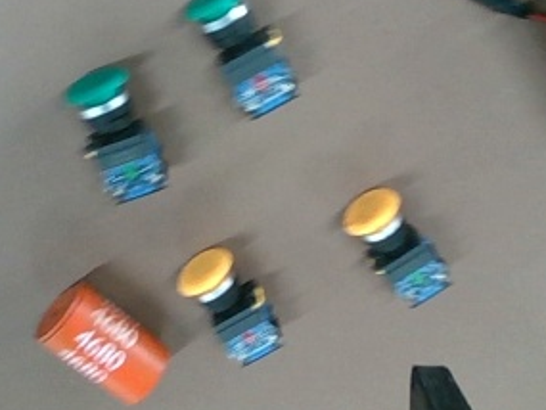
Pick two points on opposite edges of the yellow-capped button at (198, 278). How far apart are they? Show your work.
True size ≈ 4.1 cm
Edges: (182, 295), (227, 250)
Size in the image = √((227 − 182)² + (295 − 250)²) = 64 px
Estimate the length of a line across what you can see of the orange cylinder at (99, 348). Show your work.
True size ≈ 4.5 cm
Edges: (81, 373), (126, 315)
Size in the image = √((126 − 81)² + (373 − 315)²) = 73 px
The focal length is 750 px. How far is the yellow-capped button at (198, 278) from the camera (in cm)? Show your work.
Depth = focal length × true size ÷ size in the image = 750 × 4.1 ÷ 64 = 48.0 cm
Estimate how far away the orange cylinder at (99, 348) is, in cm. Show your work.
Depth = focal length × true size ÷ size in the image = 750 × 4.5 ÷ 73 = 46.2 cm
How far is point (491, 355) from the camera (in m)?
0.543
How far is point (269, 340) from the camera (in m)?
0.497
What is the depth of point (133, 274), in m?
0.507
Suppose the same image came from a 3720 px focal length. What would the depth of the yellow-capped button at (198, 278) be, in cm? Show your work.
Depth = focal length × true size ÷ size in the image = 3720 × 4.1 ÷ 64 = 238.3 cm
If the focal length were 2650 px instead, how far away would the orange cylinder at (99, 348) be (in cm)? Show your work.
Depth = focal length × true size ÷ size in the image = 2650 × 4.5 ÷ 73 = 163.4 cm
